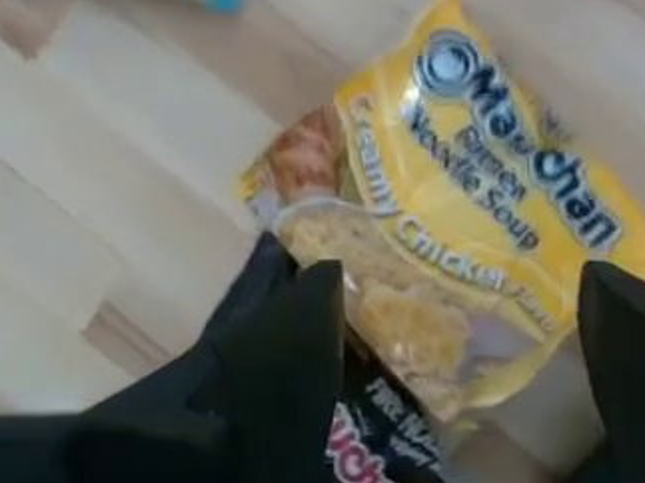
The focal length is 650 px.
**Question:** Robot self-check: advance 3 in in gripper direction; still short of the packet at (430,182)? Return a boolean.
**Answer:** true

